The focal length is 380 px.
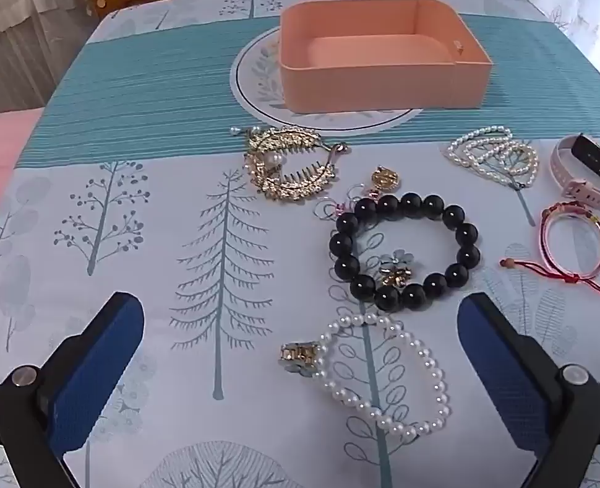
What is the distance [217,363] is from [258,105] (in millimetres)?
219

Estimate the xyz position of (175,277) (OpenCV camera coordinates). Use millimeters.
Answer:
(-81, 23, 239)

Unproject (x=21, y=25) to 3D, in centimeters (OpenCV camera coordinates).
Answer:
(-91.5, -65.2, 82.6)

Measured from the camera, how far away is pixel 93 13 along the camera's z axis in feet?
3.108

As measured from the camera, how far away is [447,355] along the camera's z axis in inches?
7.91

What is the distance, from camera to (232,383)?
204 mm

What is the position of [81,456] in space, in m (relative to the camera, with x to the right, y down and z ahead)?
(-0.131, 0.137, 0.179)

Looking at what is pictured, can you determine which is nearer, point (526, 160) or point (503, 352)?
point (503, 352)

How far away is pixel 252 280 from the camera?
0.235 metres

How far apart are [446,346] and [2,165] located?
67.5 centimetres

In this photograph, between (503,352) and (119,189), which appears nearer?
(503,352)

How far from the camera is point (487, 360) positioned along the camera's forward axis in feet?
0.302

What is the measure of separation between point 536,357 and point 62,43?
1.355 m

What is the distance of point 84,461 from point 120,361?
15.5 cm

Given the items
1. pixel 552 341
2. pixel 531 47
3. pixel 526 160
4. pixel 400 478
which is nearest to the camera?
pixel 400 478

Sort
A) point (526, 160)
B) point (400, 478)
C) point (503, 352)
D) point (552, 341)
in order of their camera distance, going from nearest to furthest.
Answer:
point (503, 352) → point (400, 478) → point (552, 341) → point (526, 160)

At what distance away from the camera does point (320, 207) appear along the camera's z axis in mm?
258

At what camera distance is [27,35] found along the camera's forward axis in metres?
0.863

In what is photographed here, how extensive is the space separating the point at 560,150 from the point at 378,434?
26.8 cm

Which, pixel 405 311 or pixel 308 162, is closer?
pixel 405 311

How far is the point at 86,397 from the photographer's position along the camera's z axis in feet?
0.245

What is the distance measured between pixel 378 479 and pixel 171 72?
397mm

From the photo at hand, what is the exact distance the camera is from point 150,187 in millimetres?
278
